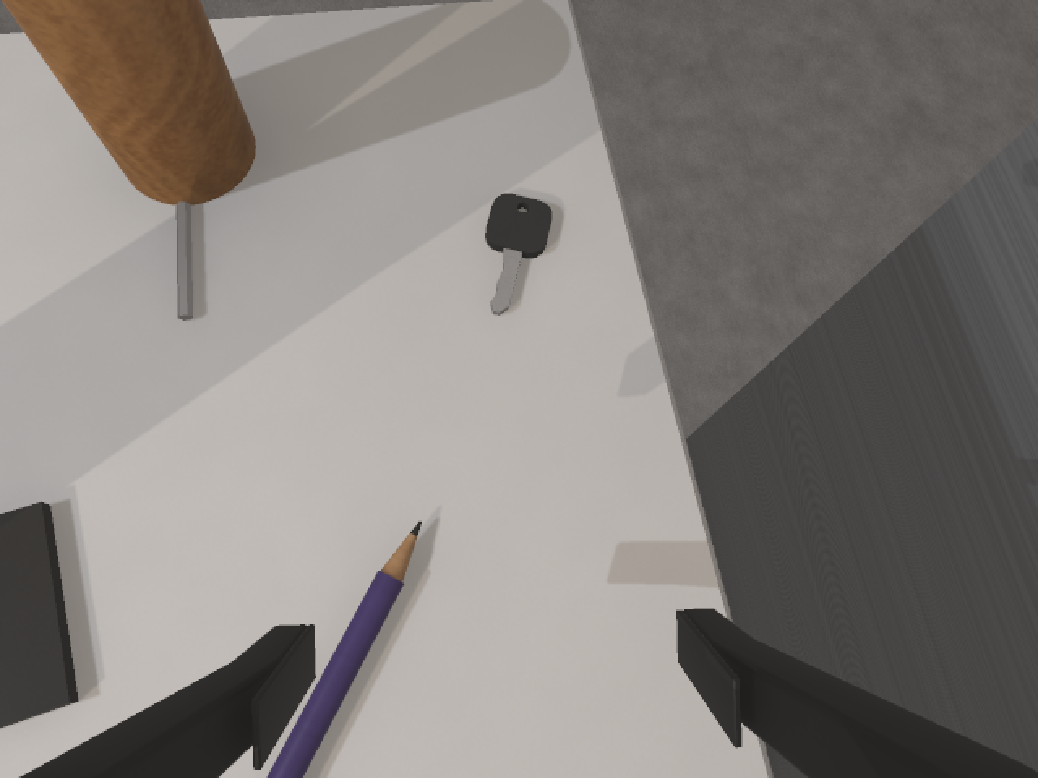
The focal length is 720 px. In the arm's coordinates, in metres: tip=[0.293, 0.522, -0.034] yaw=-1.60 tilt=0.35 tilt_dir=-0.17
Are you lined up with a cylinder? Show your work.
Cylinder: at (148, 89)
Spot straight below the gripper: (485, 644)
Gap right in the image ≈ -0.085 m
Gap up in the image ≈ 0.138 m
Image right, in the arm's axes = (cos(yaw), sin(yaw)) = (cos(-1.60), sin(-1.60)) = (-0.029, -1.000)
Image up, in the arm's axes = (-sin(yaw), cos(yaw)) = (1.000, -0.029)
Move = gap right × image right + gap up × image up = -0.085 × (-0.029, -1.000) + 0.138 × (1.000, -0.029) = (0.140, 0.081) m
Goal = tip + move = (0.293, 0.522) + (0.140, 0.081) = (0.433, 0.603) m
Length of the move = √(0.140² + 0.081²) = 0.162 m
Lined up (within 0.02 m)? 0.162 ≥ 0.02, so no
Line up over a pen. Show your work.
Pen: at (344, 665)
Spot straight below the gripper: (485, 644)
Gap right in the image ≈ -0.036 m
Gap up in the image ≈ -0.003 m
Image right, in the arm's axes = (cos(yaw), sin(yaw)) = (cos(-1.60), sin(-1.60)) = (-0.029, -1.000)
Image up, in the arm's axes = (-sin(yaw), cos(yaw)) = (1.000, -0.029)
Move = gap right × image right + gap up × image up = -0.036 × (-0.029, -1.000) + (-0.003) × (1.000, -0.029) = (-0.002, 0.036) m
Goal = tip + move = (0.293, 0.522) + (-0.002, 0.036) = (0.291, 0.558) m
Length of the move = √((-0.002)² + 0.036²) = 0.036 m
Lined up to begin with (within 0.02 m)? 0.036 ≥ 0.02, so no
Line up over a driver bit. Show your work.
Driver bit: at (184, 261)
Spot straight below the gripper: (485, 644)
Gap right in the image ≈ -0.089 m
Gap up in the image ≈ 0.113 m
Image right, in the arm's axes = (cos(yaw), sin(yaw)) = (cos(-1.60), sin(-1.60)) = (-0.029, -1.000)
Image up, in the arm's axes = (-sin(yaw), cos(yaw)) = (1.000, -0.029)
Move = gap right × image right + gap up × image up = -0.089 × (-0.029, -1.000) + 0.113 × (1.000, -0.029) = (0.116, 0.086) m
Goal = tip + move = (0.293, 0.522) + (0.116, 0.086) = (0.409, 0.608) m
Length of the move = √(0.116² + 0.086²) = 0.144 m
Lined up to begin with (within 0.02 m)? 0.144 ≥ 0.02, so no
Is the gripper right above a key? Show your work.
Key: at (514, 239)
Spot straight below the gripper: (485, 644)
Gap right in the image ≈ 0.011 m
Gap up in the image ≈ 0.122 m
Image right, in the arm's axes = (cos(yaw), sin(yaw)) = (cos(-1.60), sin(-1.60)) = (-0.029, -1.000)
Image up, in the arm's axes = (-sin(yaw), cos(yaw)) = (1.000, -0.029)
Move = gap right × image right + gap up × image up = 0.011 × (-0.029, -1.000) + 0.122 × (1.000, -0.029) = (0.122, -0.015) m
Goal = tip + move = (0.293, 0.522) + (0.122, -0.015) = (0.415, 0.507) m
Length of the move = √(0.122² + (-0.015)²) = 0.123 m
Lined up (within 0.02 m)? 0.123 ≥ 0.02, so no
